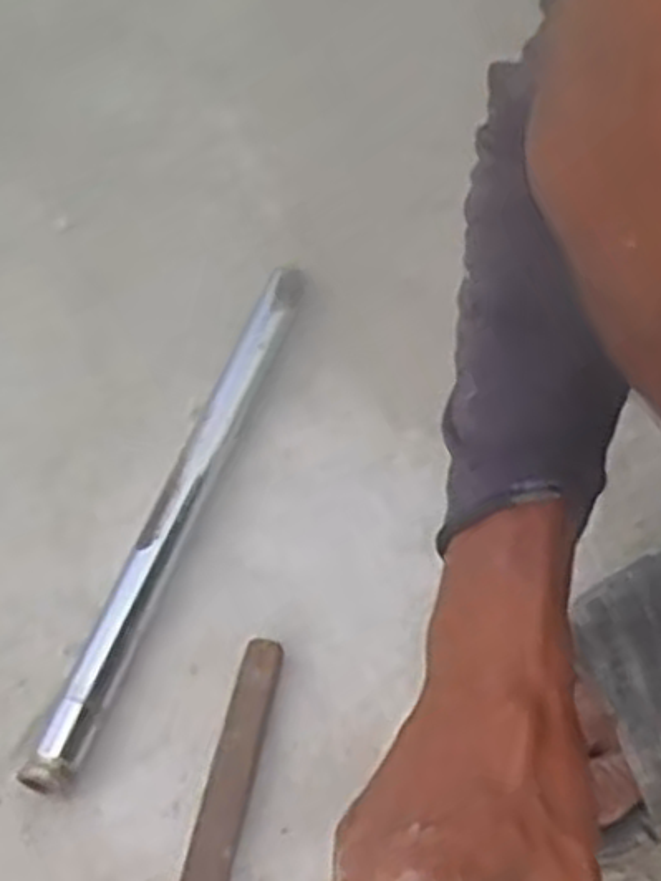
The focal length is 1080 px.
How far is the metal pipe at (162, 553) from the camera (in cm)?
61.1
